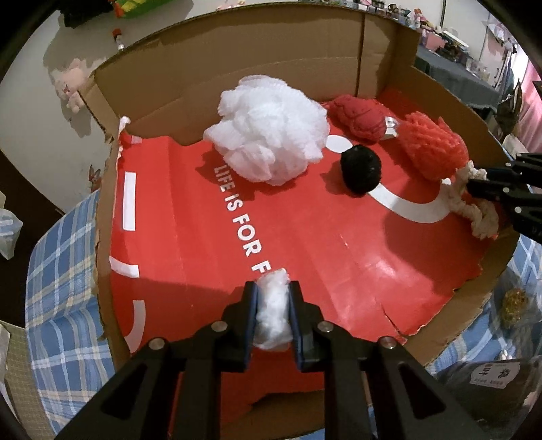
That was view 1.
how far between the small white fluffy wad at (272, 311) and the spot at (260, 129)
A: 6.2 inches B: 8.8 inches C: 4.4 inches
C: 4.4 inches
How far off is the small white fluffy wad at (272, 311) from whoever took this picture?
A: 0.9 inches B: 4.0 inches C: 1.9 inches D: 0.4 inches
B: 4.0 inches
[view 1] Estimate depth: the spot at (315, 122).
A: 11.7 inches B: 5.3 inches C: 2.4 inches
B: 5.3 inches
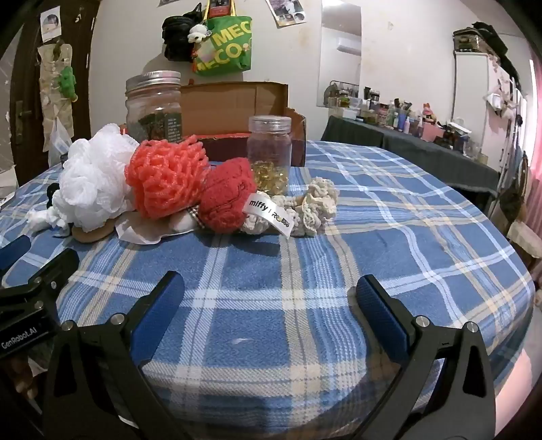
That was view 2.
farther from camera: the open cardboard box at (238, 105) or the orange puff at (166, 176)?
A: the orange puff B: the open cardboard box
B: the open cardboard box
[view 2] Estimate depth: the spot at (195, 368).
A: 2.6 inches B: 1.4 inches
A: 2.6 inches
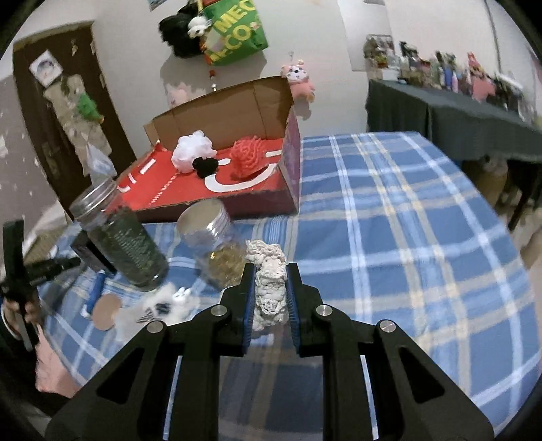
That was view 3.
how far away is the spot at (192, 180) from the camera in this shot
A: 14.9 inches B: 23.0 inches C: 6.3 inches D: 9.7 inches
A: 14.9 inches
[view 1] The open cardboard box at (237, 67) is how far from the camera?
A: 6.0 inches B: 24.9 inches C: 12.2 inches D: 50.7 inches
A: 6.0 inches
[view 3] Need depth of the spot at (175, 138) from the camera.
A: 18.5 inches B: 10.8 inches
A: 18.5 inches
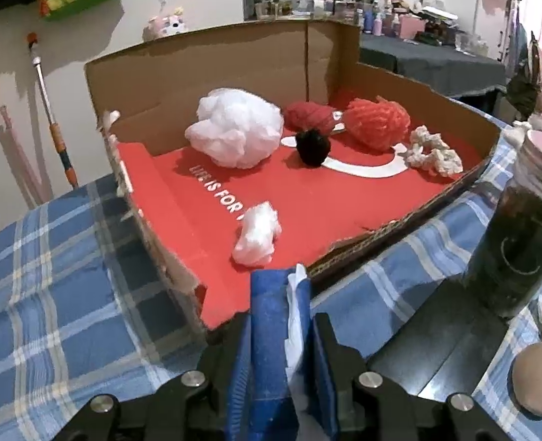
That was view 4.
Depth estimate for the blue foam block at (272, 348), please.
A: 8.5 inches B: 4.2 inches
B: 4.2 inches
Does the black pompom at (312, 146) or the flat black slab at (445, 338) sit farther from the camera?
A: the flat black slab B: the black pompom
B: the black pompom
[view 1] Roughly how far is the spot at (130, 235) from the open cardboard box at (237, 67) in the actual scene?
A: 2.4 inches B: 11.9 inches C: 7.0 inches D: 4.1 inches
C: 7.0 inches
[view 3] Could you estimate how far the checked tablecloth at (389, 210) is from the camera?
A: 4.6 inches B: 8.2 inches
B: 8.2 inches
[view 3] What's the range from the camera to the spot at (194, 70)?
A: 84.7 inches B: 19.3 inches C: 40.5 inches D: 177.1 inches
C: 40.5 inches
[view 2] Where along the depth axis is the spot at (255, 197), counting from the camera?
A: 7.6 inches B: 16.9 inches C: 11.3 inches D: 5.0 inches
D: 5.0 inches
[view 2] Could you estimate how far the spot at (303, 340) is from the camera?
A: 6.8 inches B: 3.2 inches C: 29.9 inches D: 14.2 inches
B: 3.2 inches
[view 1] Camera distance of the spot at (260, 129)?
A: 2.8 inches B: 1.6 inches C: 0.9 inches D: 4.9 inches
D: 4.9 inches
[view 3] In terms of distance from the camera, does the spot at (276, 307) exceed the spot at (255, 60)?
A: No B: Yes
A: No
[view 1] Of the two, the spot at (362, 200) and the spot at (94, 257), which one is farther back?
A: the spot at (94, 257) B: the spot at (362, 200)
B: the spot at (362, 200)
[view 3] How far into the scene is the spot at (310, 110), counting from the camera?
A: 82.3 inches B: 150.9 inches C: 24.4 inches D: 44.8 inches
D: 44.8 inches
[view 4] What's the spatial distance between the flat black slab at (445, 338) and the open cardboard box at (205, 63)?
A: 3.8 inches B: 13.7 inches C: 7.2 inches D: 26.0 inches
B: 13.7 inches
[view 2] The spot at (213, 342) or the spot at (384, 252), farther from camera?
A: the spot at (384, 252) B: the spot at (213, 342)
A: the spot at (384, 252)
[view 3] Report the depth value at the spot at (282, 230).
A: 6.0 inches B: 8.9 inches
B: 8.9 inches
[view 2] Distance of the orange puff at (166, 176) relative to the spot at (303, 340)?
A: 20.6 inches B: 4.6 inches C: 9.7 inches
B: 4.6 inches
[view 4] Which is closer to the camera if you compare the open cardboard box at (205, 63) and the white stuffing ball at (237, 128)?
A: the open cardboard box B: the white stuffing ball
B: the white stuffing ball
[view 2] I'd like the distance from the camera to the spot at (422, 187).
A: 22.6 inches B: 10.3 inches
B: 10.3 inches
